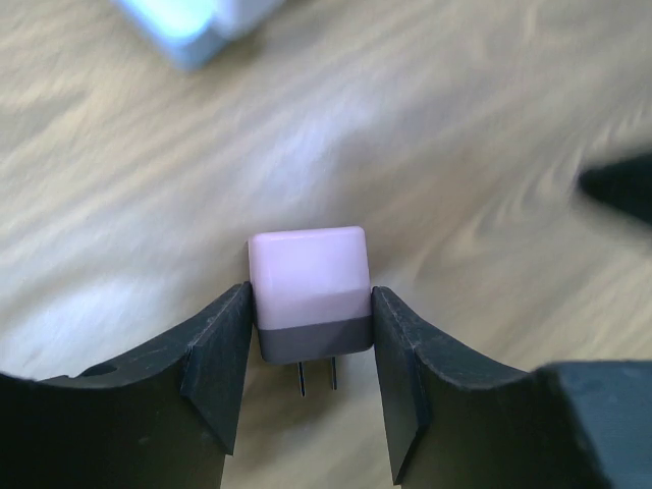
How far is the pink cube plug seen at <307, 270> located from pixel <637, 84>?
[A] 35.5 cm
[B] 20.5 cm
=> [B]
How far does pixel <220, 18> sit from pixel <410, 225>?
[A] 5.4 cm
[B] 21.3 cm
[C] 10.7 cm
=> [C]
From where this photo was taken, how far away is the pink cube plug seen at <307, 270>?
[A] 21.0 cm
[B] 13.5 cm
[C] 8.7 cm
=> [B]
Can you see whether pixel <220, 18> or pixel <434, 249> is farther from the camera?
[A] pixel <434, 249>
[B] pixel <220, 18>
=> [A]
Pixel <410, 225> — depth?
[A] 17.4 cm
[B] 11.2 cm
=> [A]
